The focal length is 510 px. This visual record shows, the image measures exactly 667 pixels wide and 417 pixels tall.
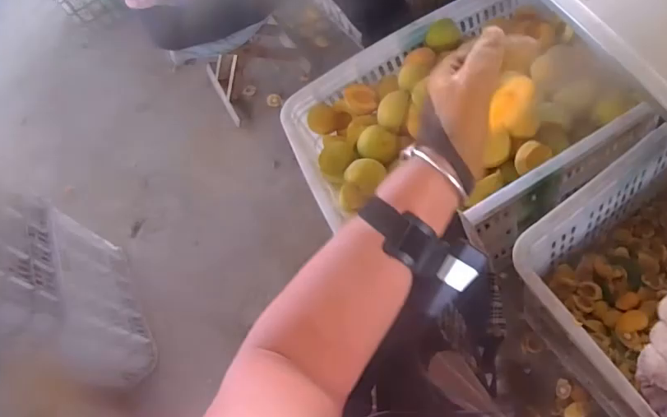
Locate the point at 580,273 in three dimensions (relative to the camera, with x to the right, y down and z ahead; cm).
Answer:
(36.5, 9.8, 68.1)

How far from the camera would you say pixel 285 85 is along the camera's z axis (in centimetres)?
120.1

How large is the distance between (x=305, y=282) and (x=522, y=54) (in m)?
0.28

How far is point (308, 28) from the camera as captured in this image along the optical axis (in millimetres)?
1271

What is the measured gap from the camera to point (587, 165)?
0.67m

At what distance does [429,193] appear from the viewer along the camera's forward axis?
390 millimetres

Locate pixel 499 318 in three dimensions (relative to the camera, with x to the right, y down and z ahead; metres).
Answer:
(0.175, 0.119, 0.510)

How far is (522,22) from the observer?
0.79m

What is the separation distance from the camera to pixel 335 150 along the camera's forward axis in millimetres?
755

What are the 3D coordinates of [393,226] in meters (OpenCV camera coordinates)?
(0.046, 0.013, 0.382)

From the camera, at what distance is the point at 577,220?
602 mm

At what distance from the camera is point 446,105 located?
39.2 cm

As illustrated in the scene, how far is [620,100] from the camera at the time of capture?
2.101ft
